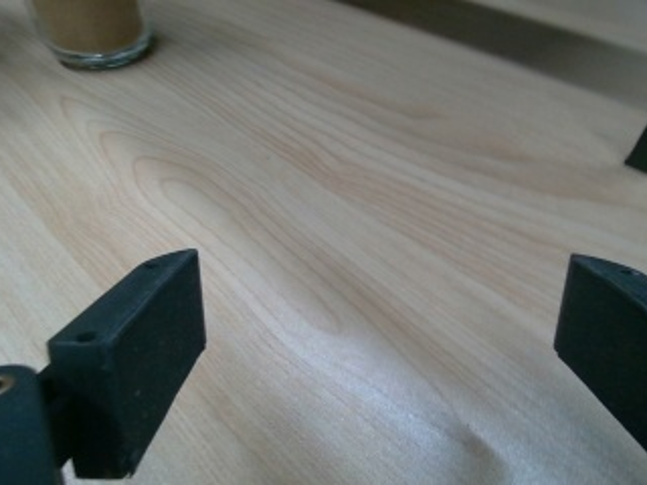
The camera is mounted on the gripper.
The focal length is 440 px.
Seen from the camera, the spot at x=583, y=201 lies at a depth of 14 centimeters.
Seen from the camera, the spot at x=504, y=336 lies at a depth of 10 centimeters.
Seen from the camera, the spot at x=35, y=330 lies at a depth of 10 centimeters.
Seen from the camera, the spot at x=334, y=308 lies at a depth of 11 centimeters.
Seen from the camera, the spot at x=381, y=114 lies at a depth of 17 centimeters.
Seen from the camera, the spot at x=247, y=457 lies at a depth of 8 centimeters.
